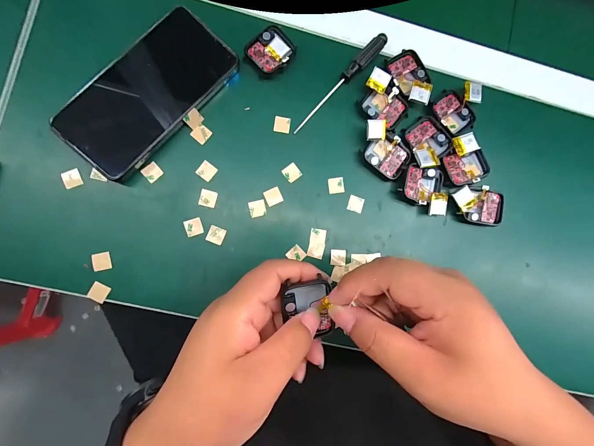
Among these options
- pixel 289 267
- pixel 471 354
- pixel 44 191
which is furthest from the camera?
pixel 44 191

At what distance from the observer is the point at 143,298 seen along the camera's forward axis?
26.3 cm

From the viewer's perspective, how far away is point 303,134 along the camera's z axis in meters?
0.284

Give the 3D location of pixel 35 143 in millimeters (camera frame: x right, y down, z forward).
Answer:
(-236, -72, 257)

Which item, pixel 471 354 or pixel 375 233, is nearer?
pixel 471 354

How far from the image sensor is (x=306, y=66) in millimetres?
288

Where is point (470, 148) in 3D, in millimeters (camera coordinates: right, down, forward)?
(173, -74, 285)

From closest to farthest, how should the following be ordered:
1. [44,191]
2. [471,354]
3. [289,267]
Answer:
[471,354] → [289,267] → [44,191]

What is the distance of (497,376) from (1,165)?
0.407 metres

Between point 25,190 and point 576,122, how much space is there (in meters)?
0.561

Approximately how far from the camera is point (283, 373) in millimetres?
166

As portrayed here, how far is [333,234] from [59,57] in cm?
30.0

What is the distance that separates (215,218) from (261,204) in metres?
0.045

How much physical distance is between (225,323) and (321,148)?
0.613ft

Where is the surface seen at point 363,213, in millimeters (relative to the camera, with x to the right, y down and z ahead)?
(67, -9, 287)

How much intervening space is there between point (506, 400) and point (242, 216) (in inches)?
8.96

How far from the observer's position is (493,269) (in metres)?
0.309

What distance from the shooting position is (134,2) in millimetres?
274

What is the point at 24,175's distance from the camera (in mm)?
256

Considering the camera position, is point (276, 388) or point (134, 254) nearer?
point (276, 388)

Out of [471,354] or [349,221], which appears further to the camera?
[349,221]

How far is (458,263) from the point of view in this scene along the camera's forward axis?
30.5 centimetres

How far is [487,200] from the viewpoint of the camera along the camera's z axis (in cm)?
29.3
